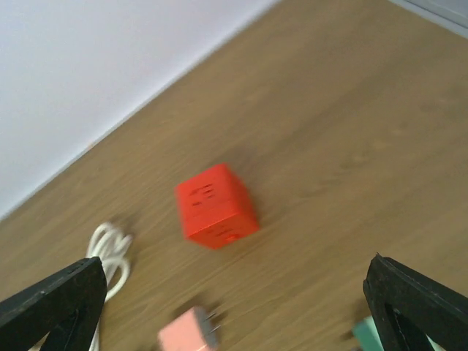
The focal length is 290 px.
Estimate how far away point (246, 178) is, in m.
0.336
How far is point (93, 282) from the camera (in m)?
0.089
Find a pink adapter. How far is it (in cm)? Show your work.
Location: (189, 333)
Opposite edges: (162, 328), (217, 328)
Size in the image = 217 - 162 = 55 px
Real size ~ 5.2 cm
Depth = focal length * real size / size in the image = 290 * 5.2 / 55 = 27.4 cm
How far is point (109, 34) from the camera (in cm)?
40.0
